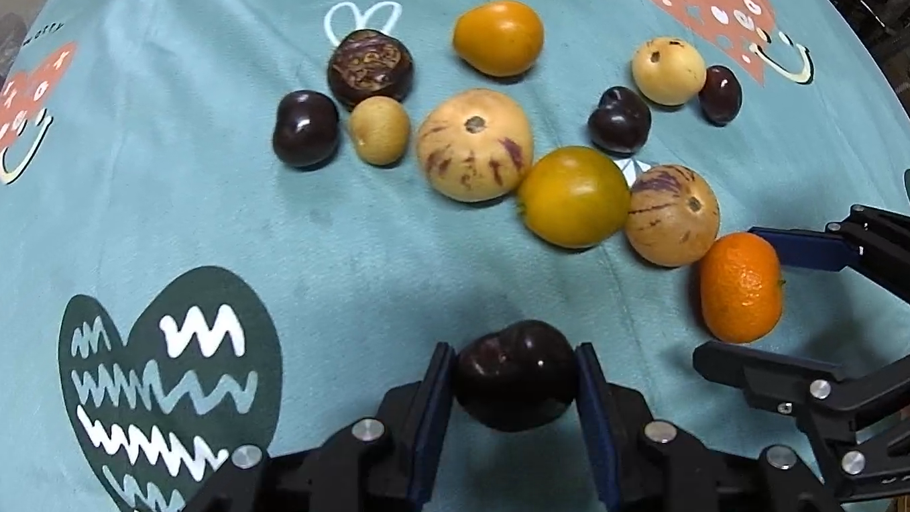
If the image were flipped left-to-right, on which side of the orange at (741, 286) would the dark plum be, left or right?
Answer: right
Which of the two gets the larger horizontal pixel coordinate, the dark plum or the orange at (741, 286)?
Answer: the orange
